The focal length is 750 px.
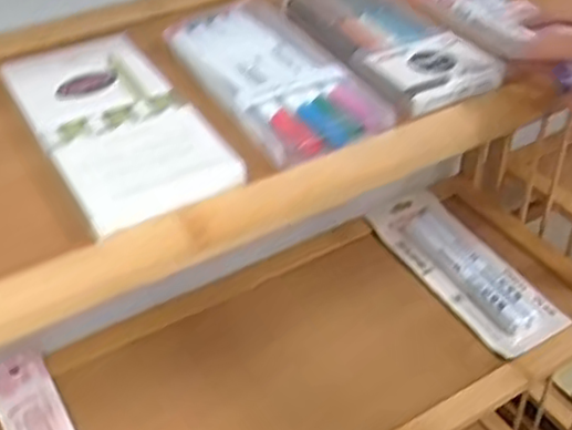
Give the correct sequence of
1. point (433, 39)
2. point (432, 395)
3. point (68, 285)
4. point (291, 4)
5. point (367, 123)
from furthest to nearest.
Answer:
point (432, 395) > point (291, 4) > point (433, 39) > point (367, 123) > point (68, 285)

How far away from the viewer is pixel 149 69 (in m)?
0.389

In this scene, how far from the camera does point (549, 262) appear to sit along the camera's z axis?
26.58 inches

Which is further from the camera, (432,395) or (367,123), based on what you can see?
(432,395)

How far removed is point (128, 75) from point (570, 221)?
20.01 inches

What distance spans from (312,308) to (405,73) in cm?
29.2

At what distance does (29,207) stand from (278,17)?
7.50 inches

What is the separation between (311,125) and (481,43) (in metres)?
0.138

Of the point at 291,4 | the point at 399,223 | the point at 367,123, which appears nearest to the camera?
the point at 367,123

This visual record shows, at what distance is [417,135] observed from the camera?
1.155ft

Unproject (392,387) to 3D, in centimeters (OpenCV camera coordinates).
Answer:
(8.2, 13.2, 57.6)

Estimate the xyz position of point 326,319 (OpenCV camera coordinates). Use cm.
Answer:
(3.4, 8.7, 62.2)

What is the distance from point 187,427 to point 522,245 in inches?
13.87

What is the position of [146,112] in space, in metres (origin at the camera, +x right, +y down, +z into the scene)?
(-0.068, -0.050, 0.369)

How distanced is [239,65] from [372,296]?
1.024ft

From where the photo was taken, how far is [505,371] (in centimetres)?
58.4

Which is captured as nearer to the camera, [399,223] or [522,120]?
[522,120]

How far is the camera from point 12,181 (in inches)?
13.56

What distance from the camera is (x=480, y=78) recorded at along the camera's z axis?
1.257 feet

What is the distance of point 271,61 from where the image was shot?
398mm

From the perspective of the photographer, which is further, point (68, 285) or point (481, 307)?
point (481, 307)

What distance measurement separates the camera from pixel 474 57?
0.392 m

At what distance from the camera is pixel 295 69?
392 mm
